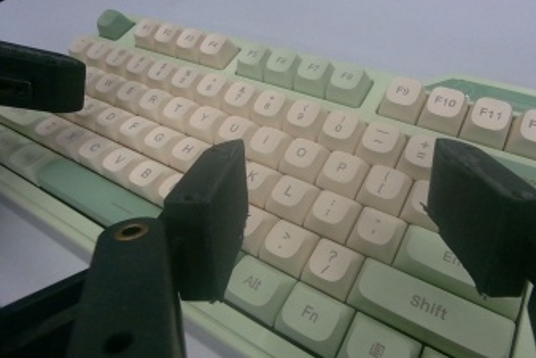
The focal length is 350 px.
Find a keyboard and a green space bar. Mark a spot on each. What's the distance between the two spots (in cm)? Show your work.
Keyboard: pixel (350, 285), depth ≈ 11.9 cm
Green space bar: pixel (97, 198), depth ≈ 15.4 cm
Gap across the image ≈ 11.3 cm
Depth gap = 15.4 - 11.9 = 3.5 cm
Distance = √(gap across the image² + depth gap²) = √(11.3² + 3.5²) = 11.8 cm
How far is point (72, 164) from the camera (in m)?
0.169
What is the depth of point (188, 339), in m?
0.141
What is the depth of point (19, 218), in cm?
18.3
